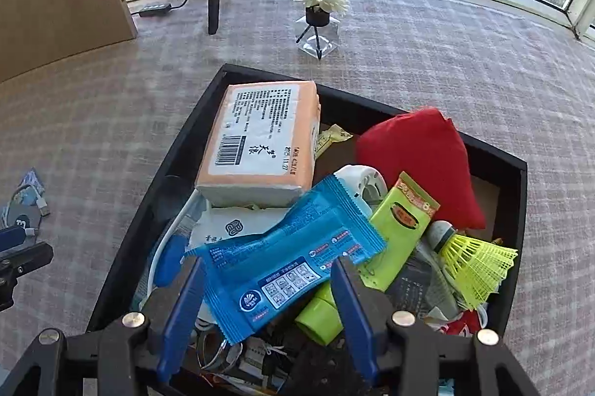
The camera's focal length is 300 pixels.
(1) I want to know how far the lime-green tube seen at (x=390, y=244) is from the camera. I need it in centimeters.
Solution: about 20.1 centimeters
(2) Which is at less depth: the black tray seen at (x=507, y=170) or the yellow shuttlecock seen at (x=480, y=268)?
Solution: the yellow shuttlecock
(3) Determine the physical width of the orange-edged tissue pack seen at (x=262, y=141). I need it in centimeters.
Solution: about 8.8 centimeters
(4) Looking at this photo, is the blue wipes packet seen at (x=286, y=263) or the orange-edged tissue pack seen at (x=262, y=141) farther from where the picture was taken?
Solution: the orange-edged tissue pack
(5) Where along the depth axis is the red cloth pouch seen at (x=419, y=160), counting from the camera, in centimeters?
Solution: about 23.7 centimeters
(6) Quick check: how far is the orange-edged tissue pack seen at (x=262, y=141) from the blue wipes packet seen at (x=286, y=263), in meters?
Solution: about 0.094 meters
